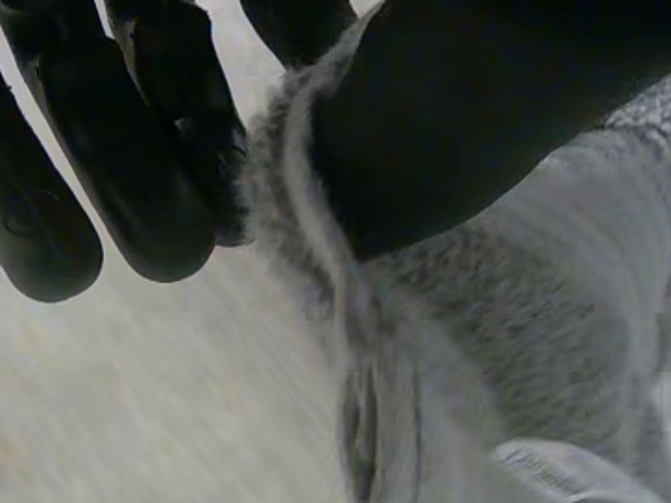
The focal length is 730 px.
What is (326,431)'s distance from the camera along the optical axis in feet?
2.213

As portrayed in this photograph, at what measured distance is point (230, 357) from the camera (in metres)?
0.662

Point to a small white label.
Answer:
[586,478]

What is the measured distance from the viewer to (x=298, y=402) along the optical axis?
2.204ft

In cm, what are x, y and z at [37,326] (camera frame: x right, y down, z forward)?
(-26.5, 6.7, 61.8)

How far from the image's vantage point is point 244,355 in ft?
2.185

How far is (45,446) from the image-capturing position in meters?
0.601

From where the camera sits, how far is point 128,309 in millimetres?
644

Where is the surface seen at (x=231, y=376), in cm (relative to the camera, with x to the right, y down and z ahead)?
(-9.6, 11.5, 65.9)

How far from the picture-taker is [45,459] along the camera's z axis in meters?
0.599

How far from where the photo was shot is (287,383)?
2.205ft
